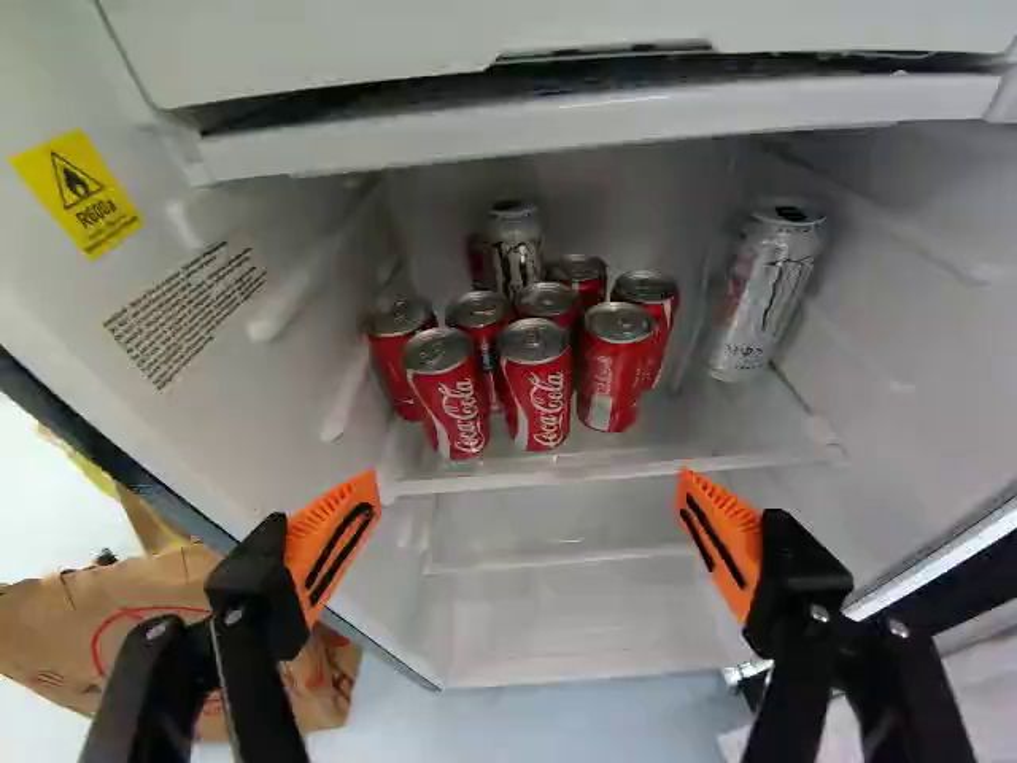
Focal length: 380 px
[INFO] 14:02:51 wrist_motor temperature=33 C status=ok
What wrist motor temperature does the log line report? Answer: 33 C
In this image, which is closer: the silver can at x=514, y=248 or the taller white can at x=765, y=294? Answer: The taller white can.
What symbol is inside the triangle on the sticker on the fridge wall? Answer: A flame
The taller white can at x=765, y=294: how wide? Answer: Roughly 0.059 m.
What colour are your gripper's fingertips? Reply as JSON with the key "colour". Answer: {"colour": "orange"}
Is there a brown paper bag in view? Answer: Yes, at the lower left.
